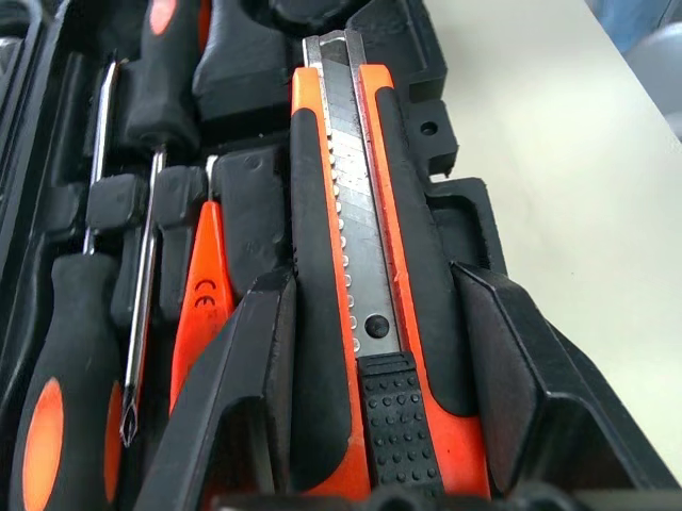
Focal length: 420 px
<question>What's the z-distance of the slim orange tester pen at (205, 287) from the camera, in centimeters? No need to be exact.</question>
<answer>I'd say 11 centimeters.</answer>
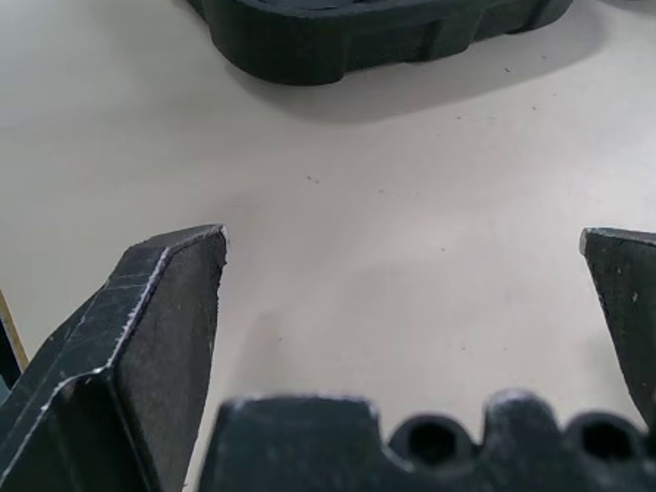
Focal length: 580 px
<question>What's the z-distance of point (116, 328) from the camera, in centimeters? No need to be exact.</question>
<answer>I'd say 7 centimeters.</answer>
